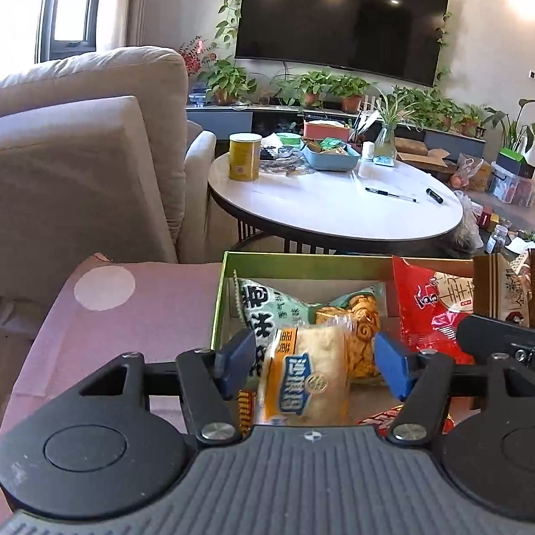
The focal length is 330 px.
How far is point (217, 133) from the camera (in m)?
2.025
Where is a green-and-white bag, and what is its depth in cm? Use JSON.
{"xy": [265, 312], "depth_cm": 21.2}
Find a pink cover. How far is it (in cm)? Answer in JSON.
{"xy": [138, 312], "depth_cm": 26.4}
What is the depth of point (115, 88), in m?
0.329
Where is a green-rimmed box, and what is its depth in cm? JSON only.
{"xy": [225, 290], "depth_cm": 21.6}
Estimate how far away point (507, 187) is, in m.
2.275
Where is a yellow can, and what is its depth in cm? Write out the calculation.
Pixel: (244, 157)
Edges: (242, 182), (246, 132)
Apparent size = √((246 − 242)² + (182 − 132)²) = 50 px
True size ≈ 13.1 cm
Distance = focal length × true size ÷ apparent size = 330 × 13.1 ÷ 50 = 86.5 cm
